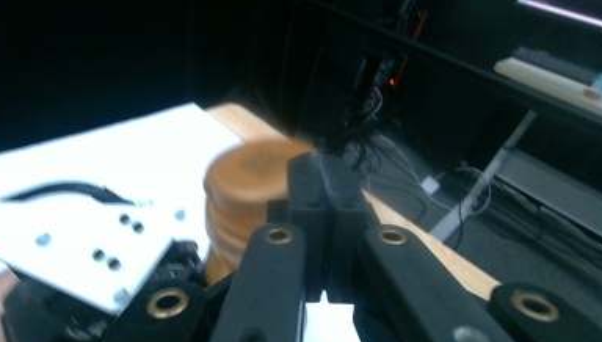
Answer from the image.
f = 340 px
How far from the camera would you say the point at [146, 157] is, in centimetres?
47.0 centimetres
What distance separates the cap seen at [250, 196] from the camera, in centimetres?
9.3 centimetres
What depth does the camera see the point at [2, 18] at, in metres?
0.744 metres
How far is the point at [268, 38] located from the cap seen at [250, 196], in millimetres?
1387 millimetres
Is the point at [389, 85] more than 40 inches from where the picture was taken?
yes
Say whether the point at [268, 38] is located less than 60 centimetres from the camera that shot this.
no
